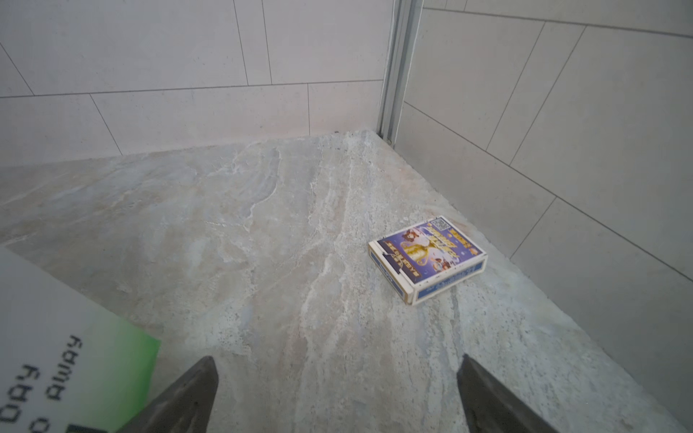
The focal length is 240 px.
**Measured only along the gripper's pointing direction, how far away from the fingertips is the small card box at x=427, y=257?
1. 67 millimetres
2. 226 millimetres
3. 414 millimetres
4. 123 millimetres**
4

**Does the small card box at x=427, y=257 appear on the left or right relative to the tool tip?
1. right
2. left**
1

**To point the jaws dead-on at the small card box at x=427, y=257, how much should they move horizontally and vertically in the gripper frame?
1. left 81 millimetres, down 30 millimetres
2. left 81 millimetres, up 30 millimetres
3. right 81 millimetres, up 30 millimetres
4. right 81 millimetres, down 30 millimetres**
4

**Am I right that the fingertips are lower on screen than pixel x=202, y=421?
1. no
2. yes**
1

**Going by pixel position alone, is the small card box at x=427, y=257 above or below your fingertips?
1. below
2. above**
2

